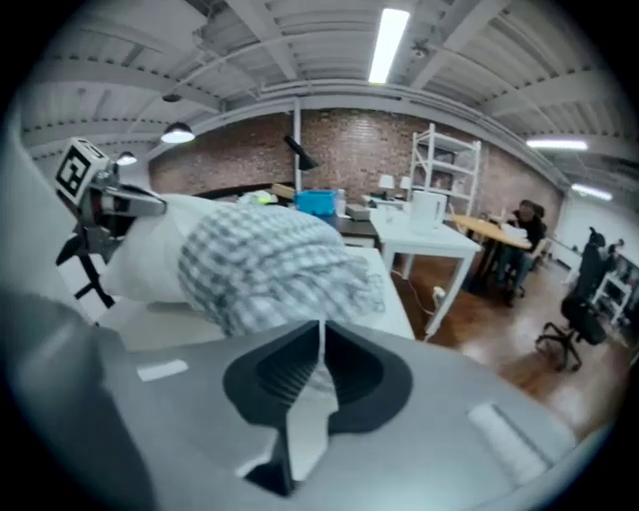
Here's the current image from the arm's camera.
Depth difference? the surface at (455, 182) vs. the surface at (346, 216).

About 0.73 meters further away.

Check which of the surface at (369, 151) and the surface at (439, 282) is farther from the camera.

The surface at (369, 151) is further.

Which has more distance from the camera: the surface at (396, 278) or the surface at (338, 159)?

Looks like the surface at (338, 159).

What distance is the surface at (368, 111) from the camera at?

Its depth is about 2.08 meters.

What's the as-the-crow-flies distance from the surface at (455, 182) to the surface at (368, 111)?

Approximately 1.92 meters.

